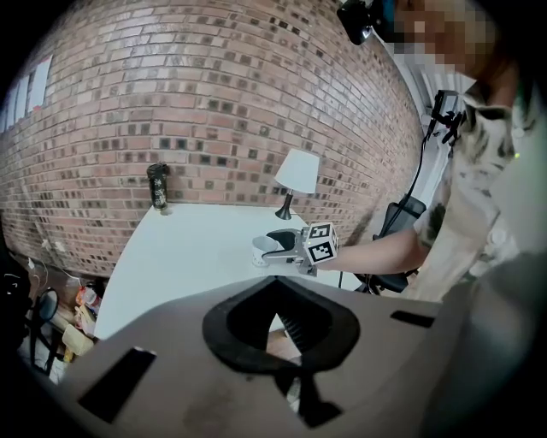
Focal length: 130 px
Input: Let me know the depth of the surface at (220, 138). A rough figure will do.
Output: 51 cm
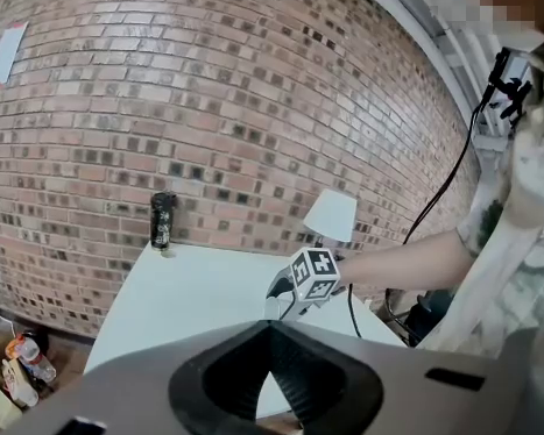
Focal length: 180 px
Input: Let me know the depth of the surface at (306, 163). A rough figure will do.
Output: 76 cm
